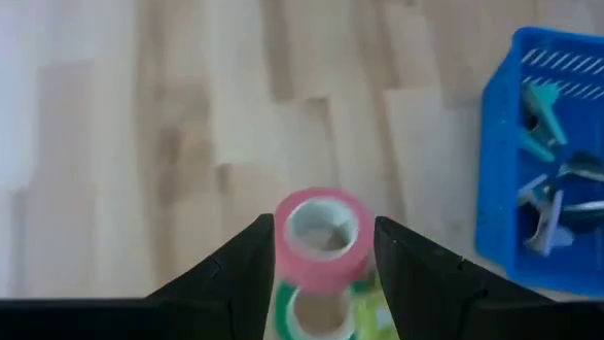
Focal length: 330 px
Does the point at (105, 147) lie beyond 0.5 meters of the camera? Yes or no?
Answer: no
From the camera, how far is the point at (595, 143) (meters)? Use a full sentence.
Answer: The point at (595, 143) is at a depth of 0.268 meters.
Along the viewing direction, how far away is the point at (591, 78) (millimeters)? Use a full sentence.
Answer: The depth of the point at (591, 78) is 254 millimeters.
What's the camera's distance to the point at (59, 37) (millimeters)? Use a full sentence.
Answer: Looking through the camera, the point at (59, 37) is about 287 millimeters away.
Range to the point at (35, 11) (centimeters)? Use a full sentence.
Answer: The point at (35, 11) lies at roughly 29.2 centimeters from the camera.
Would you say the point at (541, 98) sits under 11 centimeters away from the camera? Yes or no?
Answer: no
